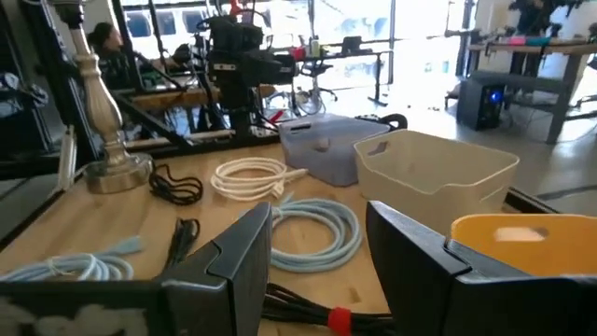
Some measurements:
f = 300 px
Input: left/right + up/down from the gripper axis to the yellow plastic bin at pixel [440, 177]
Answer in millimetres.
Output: 226 mm right, 137 mm down.
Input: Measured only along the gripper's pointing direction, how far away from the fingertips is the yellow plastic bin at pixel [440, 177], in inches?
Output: 14.3 in.
